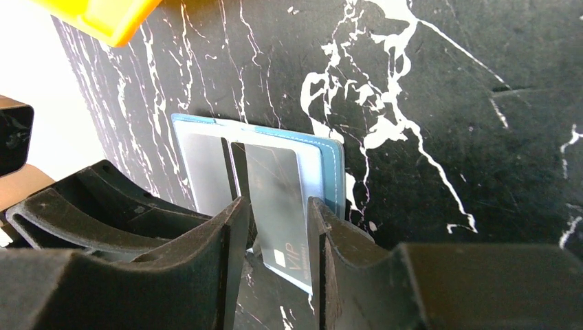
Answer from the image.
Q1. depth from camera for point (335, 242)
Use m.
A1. Around 0.085 m.

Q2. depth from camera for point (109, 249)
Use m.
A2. Around 0.153 m.

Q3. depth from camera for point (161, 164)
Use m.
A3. Around 0.331 m.

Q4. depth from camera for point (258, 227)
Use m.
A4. Around 0.199 m.

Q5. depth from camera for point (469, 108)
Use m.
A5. Around 0.092 m.

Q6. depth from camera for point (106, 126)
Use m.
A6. Around 0.468 m.

